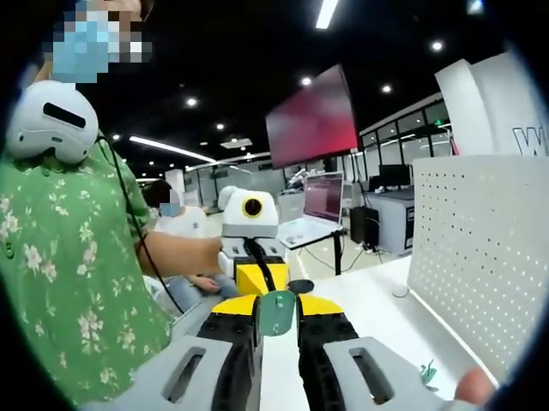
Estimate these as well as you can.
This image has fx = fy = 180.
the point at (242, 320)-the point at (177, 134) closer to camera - The point at (242, 320).
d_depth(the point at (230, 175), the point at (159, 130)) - 2.2 metres.
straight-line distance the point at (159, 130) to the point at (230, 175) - 2.6 metres.
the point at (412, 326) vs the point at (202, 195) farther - The point at (202, 195).
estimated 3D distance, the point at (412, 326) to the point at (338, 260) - 0.7 metres.
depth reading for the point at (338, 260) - 0.9 metres.
